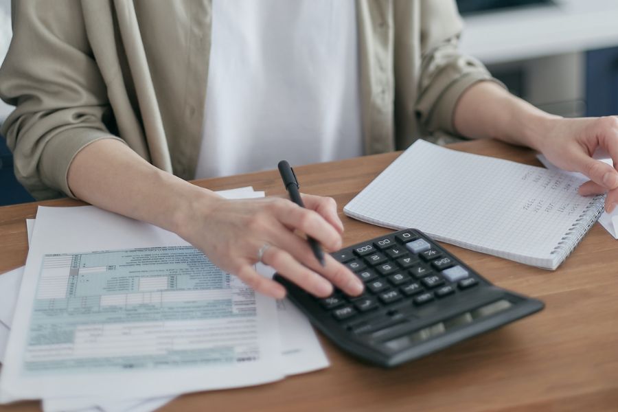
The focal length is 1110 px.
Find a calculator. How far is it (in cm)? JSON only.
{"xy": [408, 301], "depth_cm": 82.4}
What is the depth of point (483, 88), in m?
1.189
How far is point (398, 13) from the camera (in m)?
1.260
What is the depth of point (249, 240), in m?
0.856
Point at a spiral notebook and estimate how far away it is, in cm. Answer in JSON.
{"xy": [481, 204], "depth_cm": 98.0}
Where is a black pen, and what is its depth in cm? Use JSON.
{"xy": [299, 201], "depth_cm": 89.3}
